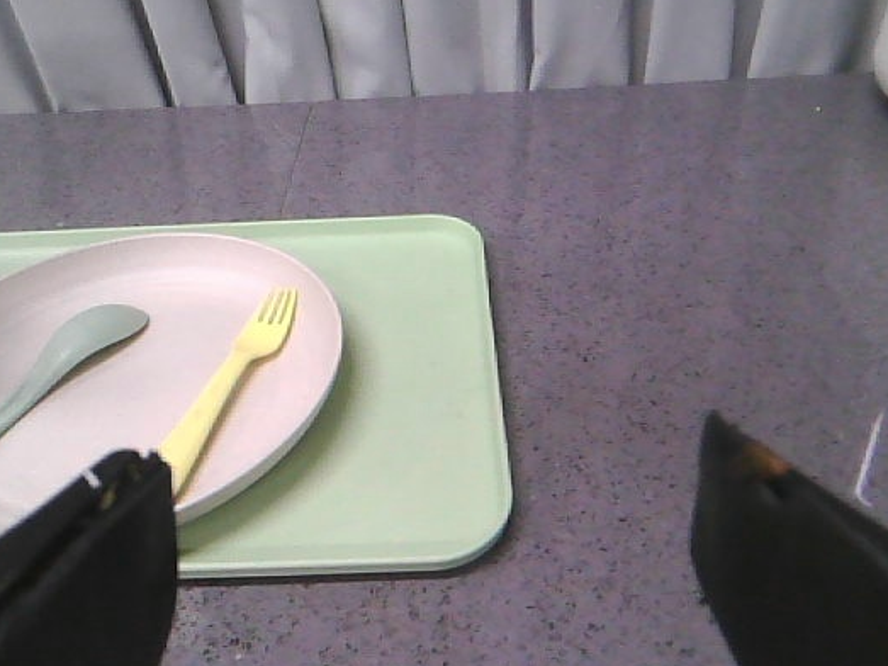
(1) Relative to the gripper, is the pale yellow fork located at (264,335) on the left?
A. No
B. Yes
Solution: B
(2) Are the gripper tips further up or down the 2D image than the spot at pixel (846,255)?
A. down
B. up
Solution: A
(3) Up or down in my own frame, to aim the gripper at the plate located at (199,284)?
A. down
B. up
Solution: A
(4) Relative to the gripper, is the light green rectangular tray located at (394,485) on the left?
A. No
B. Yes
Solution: B
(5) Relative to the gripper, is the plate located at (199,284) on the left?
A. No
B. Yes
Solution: B
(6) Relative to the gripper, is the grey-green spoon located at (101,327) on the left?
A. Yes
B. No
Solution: A
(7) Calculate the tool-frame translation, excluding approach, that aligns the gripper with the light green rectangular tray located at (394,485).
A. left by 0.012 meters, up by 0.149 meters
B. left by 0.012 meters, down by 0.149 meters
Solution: B
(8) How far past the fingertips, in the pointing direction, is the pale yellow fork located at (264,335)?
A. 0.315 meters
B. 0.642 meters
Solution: A
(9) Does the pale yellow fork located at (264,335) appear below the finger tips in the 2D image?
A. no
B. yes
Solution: A
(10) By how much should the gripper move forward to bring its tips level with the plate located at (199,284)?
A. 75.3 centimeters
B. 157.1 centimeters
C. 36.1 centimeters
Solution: C
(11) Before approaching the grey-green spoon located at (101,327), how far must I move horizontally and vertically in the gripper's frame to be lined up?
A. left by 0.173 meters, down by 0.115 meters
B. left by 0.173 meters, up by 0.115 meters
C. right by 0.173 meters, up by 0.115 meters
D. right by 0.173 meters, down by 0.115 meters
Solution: A
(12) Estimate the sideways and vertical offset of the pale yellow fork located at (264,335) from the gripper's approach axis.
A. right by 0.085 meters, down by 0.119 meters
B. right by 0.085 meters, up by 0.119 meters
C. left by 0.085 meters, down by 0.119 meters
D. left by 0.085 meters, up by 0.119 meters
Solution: C
